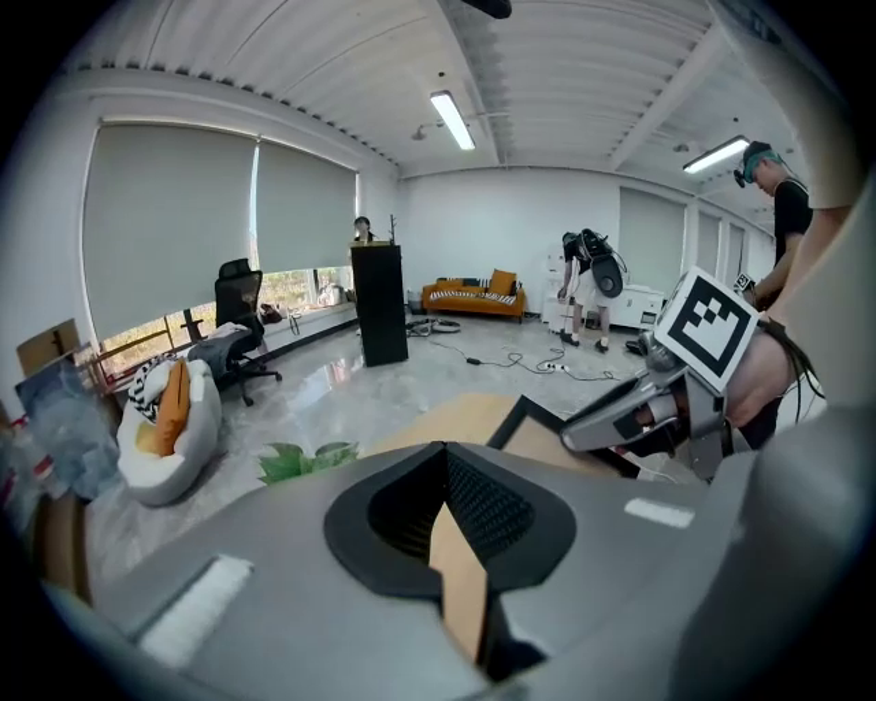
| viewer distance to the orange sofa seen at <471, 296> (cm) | 329.7 |
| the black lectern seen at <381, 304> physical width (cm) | 39.4 |
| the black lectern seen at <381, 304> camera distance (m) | 1.646 |
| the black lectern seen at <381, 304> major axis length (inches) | 40.5 |
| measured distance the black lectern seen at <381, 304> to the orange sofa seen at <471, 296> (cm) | 198.6 |
